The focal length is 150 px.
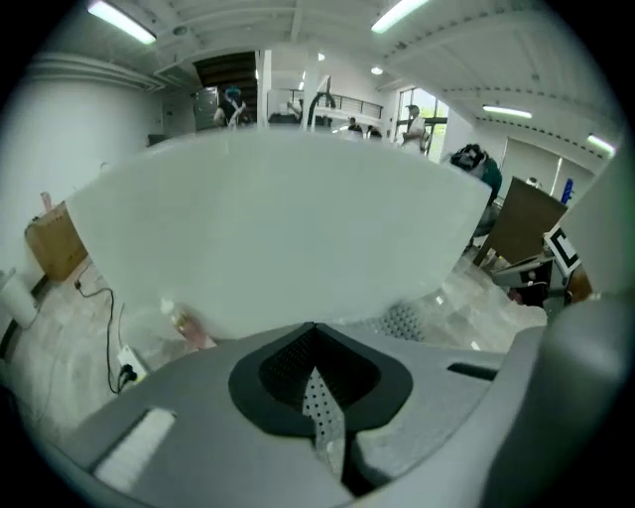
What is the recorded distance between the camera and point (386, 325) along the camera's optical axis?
0.561m

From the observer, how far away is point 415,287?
1.967ft

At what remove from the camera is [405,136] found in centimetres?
206.8

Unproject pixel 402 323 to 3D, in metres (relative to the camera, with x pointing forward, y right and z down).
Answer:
(0.563, 0.369, 0.311)

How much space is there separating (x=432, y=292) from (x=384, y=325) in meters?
0.385

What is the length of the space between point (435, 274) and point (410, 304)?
18.7 centimetres

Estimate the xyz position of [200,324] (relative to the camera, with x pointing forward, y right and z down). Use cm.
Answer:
(38.9, -37.7, 23.7)

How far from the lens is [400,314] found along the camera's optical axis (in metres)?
0.590

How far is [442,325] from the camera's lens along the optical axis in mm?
535

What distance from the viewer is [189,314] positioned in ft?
1.157

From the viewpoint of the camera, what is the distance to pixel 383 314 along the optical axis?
60.0cm

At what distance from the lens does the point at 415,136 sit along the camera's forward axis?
194.9cm

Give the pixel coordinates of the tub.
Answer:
[279,229]
